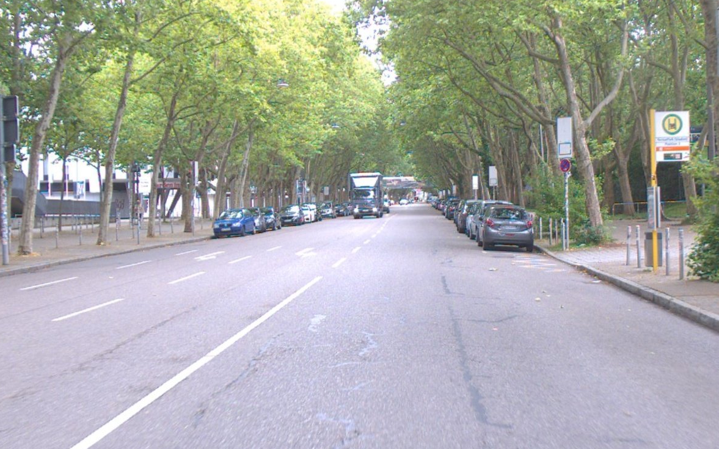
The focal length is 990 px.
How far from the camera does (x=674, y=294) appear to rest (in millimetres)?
15704

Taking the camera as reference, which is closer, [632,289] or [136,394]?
[136,394]

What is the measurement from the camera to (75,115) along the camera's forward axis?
161ft

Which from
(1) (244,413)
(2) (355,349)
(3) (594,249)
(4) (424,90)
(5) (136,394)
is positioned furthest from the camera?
(4) (424,90)

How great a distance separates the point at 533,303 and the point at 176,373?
301 inches

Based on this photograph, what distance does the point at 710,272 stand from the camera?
17295 millimetres

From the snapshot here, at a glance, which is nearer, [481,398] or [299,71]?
[481,398]

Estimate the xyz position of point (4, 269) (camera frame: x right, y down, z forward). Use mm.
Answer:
(-9868, 1168, 27973)

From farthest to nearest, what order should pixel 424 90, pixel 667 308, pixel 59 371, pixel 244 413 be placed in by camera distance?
pixel 424 90 > pixel 667 308 > pixel 59 371 > pixel 244 413

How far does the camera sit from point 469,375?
8.95 meters

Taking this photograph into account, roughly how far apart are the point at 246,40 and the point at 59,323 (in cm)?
2770

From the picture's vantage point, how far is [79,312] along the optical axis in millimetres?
15362

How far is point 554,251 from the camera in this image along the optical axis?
30.0 m

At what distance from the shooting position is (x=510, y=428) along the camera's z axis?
6.80 m

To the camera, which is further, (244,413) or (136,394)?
(136,394)

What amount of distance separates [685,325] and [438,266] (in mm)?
11169

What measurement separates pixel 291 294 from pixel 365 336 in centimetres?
575

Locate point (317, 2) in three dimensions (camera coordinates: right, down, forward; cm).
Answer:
(-251, -1273, 5923)

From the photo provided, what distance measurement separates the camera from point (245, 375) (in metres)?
9.20

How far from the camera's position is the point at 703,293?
15.7m

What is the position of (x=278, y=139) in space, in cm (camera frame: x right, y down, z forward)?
(-625, -624, 7636)

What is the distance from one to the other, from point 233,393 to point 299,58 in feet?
152

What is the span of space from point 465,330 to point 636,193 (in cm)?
5903
